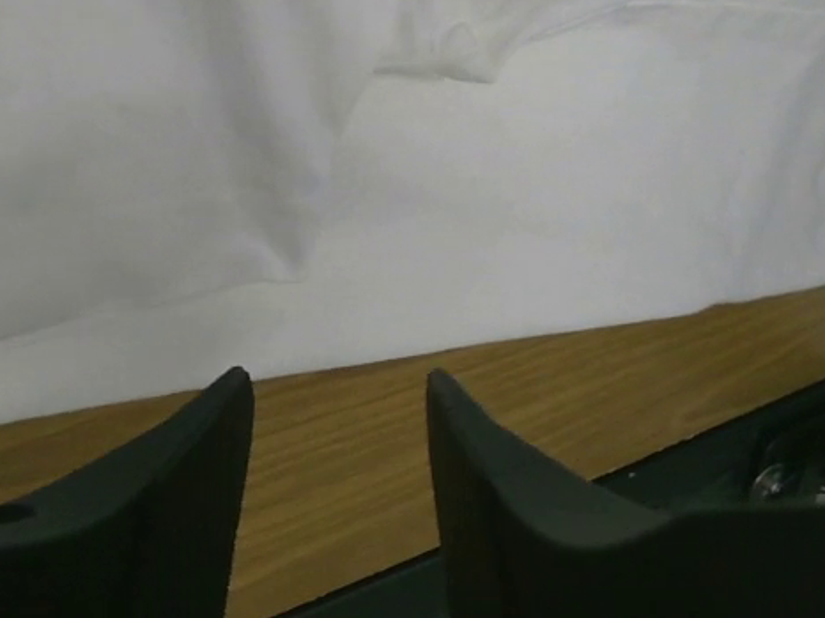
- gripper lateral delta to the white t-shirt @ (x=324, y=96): 0.4 centimeters left
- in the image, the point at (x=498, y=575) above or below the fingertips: below
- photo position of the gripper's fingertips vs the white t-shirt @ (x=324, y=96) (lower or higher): lower
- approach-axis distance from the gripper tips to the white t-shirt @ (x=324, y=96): 7.9 centimeters
